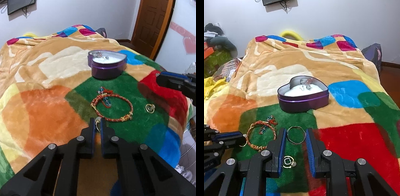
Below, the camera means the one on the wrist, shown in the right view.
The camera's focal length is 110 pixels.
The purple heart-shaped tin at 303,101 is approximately 10 cm in width.
